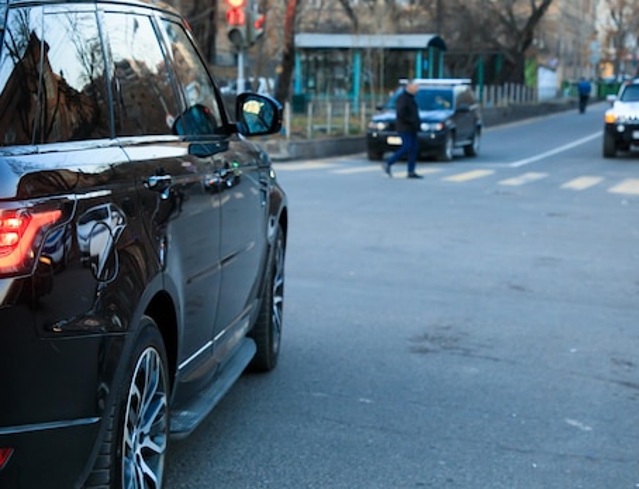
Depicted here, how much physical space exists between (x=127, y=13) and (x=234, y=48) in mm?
18727

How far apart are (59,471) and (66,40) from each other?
1381 mm

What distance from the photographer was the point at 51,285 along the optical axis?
3066mm

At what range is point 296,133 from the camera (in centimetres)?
2854

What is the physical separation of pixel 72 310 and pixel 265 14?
26.2 metres

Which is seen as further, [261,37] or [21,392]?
[261,37]

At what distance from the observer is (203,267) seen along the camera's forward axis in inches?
175

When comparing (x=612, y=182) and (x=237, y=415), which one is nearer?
(x=237, y=415)

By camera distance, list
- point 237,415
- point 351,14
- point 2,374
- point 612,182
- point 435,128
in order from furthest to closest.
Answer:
point 351,14
point 435,128
point 612,182
point 237,415
point 2,374

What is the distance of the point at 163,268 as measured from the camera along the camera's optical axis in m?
3.83

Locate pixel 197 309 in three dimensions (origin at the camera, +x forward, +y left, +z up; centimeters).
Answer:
(443, 48, -26)

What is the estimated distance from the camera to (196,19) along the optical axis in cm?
2864

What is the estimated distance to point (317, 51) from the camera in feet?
135

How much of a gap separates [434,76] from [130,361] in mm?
41524

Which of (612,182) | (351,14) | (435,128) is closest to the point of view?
(612,182)

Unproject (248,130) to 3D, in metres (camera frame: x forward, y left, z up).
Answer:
(5.83, 0.37, 0.59)

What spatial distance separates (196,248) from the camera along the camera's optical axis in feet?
14.2

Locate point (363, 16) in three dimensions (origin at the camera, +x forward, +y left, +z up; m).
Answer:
(49.52, -1.95, 10.01)

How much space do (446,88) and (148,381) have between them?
23.7 meters

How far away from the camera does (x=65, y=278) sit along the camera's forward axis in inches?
123

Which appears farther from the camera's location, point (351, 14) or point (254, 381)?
point (351, 14)

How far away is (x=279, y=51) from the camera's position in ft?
130

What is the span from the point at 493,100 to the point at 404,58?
8.22m
